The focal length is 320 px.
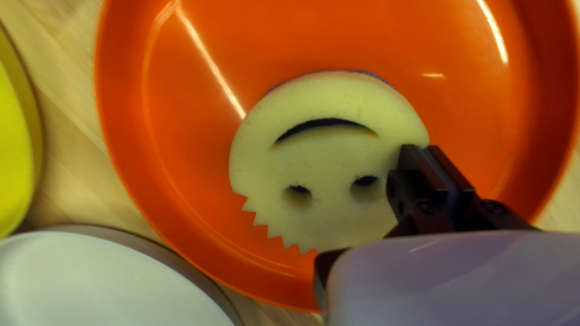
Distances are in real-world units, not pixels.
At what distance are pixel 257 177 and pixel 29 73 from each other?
0.546ft

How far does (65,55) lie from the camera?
196 millimetres

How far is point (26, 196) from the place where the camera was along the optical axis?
0.216 meters

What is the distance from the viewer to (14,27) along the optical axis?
0.629 feet

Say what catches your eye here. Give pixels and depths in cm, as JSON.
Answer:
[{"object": "sponge", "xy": [329, 163], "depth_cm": 15.6}]

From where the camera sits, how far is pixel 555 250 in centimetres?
7.5

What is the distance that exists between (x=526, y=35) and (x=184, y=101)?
0.602 ft

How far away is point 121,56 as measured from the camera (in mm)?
178

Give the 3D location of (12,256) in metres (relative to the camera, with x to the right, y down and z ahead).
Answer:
(-0.233, 0.074, 0.272)

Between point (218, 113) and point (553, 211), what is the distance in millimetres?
212

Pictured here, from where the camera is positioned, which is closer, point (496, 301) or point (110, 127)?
point (496, 301)

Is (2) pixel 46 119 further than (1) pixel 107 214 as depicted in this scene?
No

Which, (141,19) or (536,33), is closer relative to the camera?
(536,33)

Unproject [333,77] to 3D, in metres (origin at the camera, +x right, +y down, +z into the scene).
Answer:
(0.019, -0.039, 0.138)

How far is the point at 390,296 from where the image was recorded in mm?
67

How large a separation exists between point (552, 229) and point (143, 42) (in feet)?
0.887

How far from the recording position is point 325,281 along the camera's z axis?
92mm

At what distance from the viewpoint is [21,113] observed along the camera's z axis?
19.1 cm
